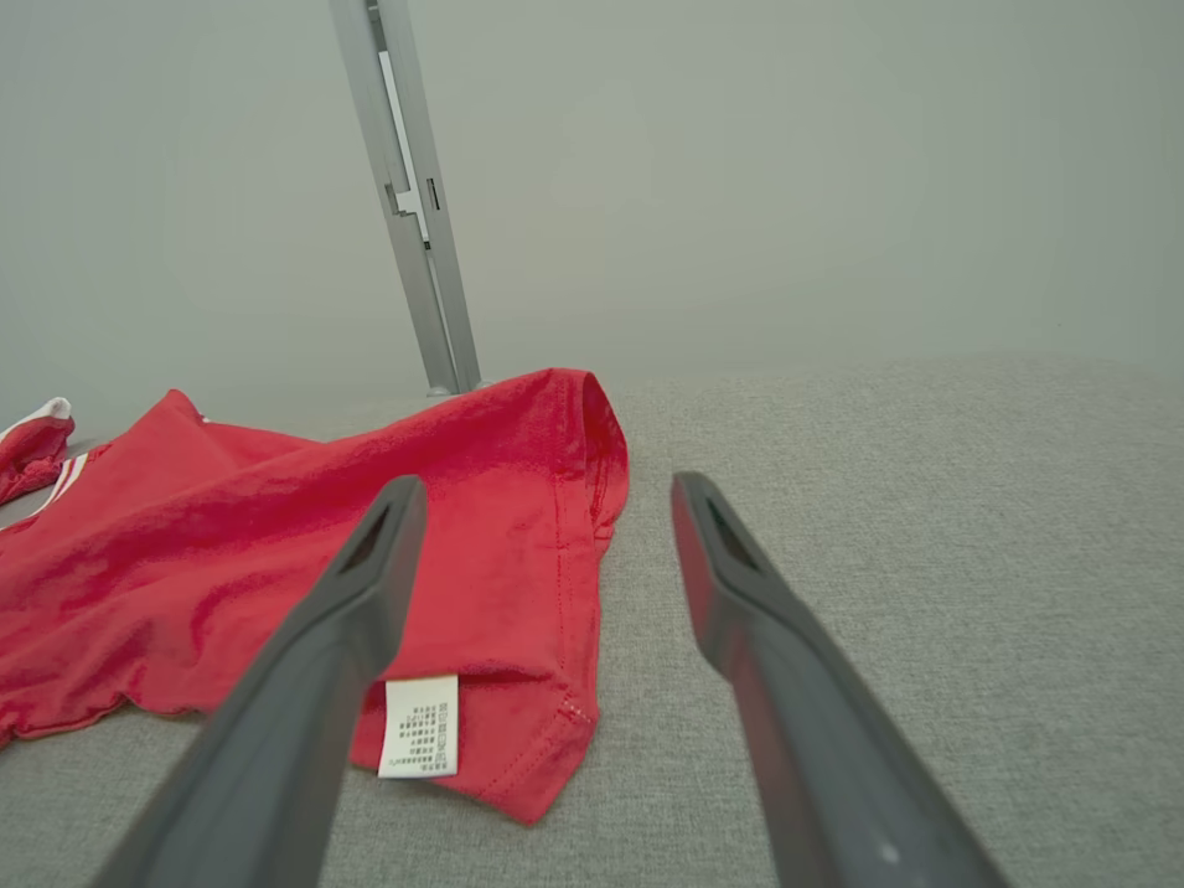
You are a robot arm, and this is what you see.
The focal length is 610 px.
the white care label seen at [423, 698] camera depth:
0.21 metres
